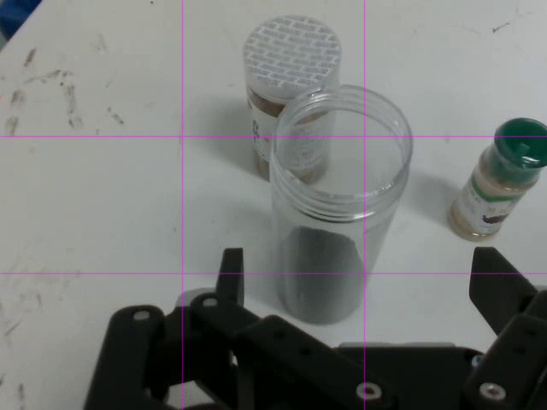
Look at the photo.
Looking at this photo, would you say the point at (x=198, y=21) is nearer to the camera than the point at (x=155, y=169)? No
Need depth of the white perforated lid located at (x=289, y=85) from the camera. 319 mm
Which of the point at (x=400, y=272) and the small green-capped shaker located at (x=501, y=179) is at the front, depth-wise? The small green-capped shaker located at (x=501, y=179)
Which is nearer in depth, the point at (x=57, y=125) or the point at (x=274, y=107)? The point at (x=274, y=107)
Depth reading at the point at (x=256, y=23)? 508 mm
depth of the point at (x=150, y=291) 377 mm
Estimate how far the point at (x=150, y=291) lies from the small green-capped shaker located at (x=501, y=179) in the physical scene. 250 mm
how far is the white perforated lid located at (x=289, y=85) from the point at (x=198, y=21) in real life 236 mm
